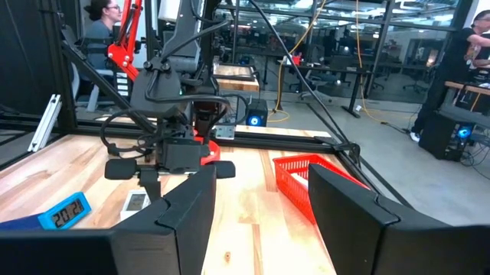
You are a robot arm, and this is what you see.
Q: With 190 mm more along my pointing direction, would I still be short of the red tray near x=289, y=165?
A: Yes.
Q: To center the gripper on the red tray near x=289, y=165, go left or right?
A: right
